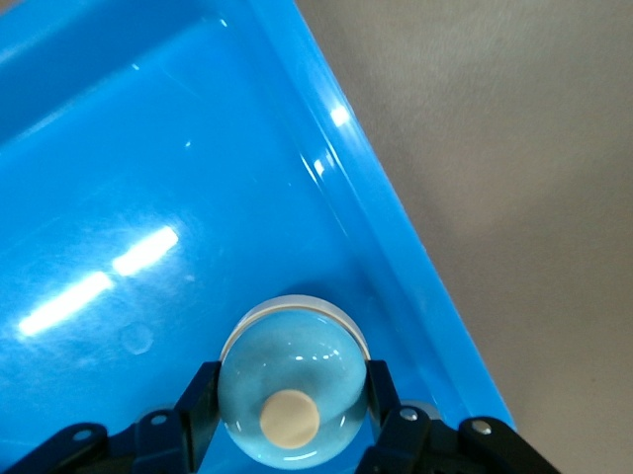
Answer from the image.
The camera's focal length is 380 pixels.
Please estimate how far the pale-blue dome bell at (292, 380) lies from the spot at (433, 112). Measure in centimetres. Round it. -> 13 cm.
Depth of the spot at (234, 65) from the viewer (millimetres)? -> 166 mm.
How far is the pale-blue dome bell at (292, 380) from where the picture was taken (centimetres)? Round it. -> 13 cm.
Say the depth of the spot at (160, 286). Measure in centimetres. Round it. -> 18 cm.
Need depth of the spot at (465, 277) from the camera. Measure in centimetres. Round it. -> 18 cm.
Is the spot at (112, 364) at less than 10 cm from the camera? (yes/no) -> No.
